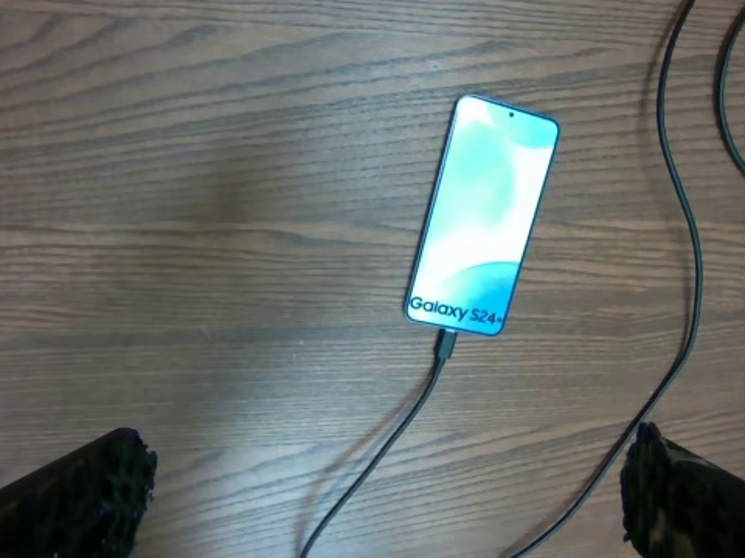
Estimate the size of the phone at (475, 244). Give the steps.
Real size: about 15.8 cm
Opposite edges: (454, 329), (511, 105)
Size in the image = sqrt((511 - 454)^2 + (329 - 105)^2) = 231 px
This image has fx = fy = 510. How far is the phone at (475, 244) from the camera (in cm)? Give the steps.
Depth = focal length * real size / size in the image = 510 * 15.8 / 231 = 34.9 cm
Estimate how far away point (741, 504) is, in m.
0.068
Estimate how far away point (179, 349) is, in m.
0.342
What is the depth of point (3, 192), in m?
0.303
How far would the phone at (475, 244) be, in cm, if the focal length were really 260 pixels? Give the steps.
Depth = focal length * real size / size in the image = 260 * 15.8 / 231 = 17.8 cm
